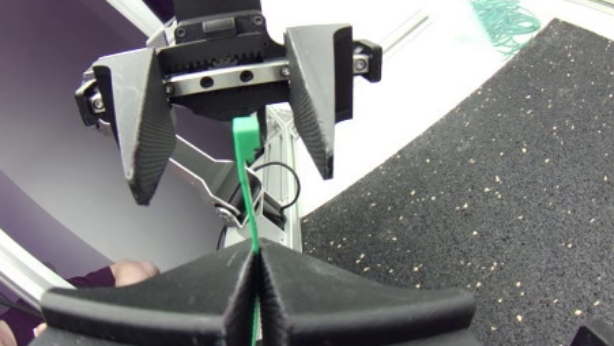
From the viewpoint of this photo, point <3, 196> is 88.7 centimetres away.
Measured from the camera, the closer of point <515, 251> and point <194, 316> is point <194, 316>.
The camera sees point <458, 164> at a depth of 37.1 centimetres.
The distance between the lens and point <463, 153> is 37.3 centimetres.
Of the two, point <279, 30> and point <255, 45>, the farther is point <279, 30>.
The Euclidean distance from point <194, 316> to point <515, 251> measures 31.1 centimetres.
